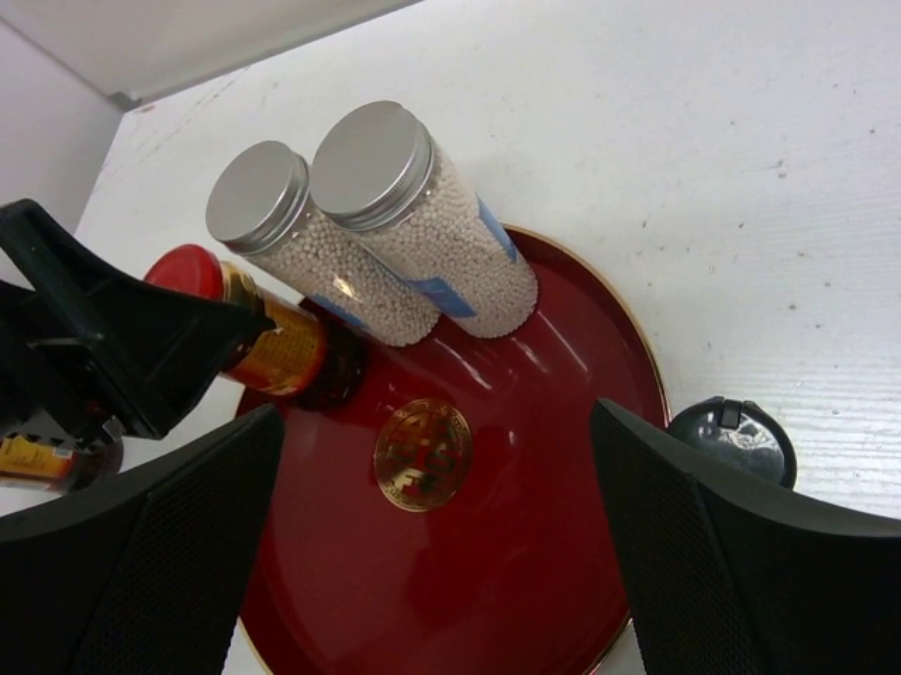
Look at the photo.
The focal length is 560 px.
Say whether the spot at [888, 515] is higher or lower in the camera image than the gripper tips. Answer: Lower.
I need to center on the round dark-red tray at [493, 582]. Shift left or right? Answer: Right.
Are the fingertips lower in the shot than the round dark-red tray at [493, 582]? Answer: No.
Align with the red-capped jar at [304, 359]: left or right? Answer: Left.
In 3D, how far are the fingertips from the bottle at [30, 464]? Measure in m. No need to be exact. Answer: Approx. 0.43 meters.
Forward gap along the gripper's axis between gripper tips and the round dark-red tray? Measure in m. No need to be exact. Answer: Approx. 0.01 meters.
